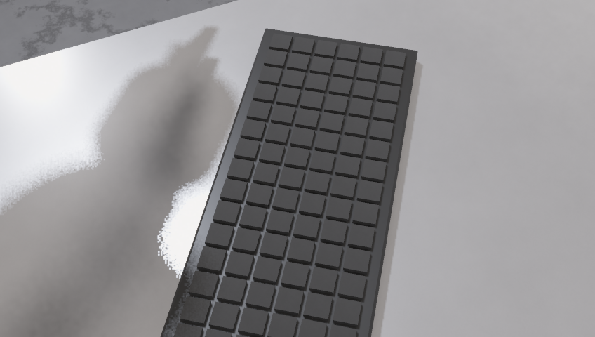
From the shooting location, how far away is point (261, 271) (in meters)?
0.49

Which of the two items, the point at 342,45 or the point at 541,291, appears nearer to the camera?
the point at 541,291

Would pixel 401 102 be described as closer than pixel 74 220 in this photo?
No

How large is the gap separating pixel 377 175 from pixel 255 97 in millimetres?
117

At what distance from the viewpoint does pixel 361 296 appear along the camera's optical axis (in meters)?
0.48

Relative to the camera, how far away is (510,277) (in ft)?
1.67

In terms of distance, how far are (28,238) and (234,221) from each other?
14.7cm

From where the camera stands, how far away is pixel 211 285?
486 millimetres

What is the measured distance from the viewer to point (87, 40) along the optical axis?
1.76 meters

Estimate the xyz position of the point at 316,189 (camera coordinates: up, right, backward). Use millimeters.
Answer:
(-15, 14, -530)

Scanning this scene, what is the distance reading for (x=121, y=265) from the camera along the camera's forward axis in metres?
0.51

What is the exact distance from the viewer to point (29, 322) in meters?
0.49

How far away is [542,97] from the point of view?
0.60 meters

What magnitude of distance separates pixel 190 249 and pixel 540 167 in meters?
0.27

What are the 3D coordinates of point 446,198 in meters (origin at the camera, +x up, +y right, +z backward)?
(-0.022, 0.109, -0.546)

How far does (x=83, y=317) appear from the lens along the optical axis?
491 millimetres

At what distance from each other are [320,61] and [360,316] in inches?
8.80

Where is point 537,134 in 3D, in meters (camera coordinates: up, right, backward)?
(0.027, 0.187, -0.581)

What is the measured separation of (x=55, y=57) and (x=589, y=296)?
458 millimetres

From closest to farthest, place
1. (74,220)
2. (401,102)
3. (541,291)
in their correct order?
1. (541,291)
2. (74,220)
3. (401,102)

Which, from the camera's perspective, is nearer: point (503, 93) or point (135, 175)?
point (135, 175)

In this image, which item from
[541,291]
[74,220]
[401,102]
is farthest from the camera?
[401,102]

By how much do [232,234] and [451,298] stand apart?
0.15m
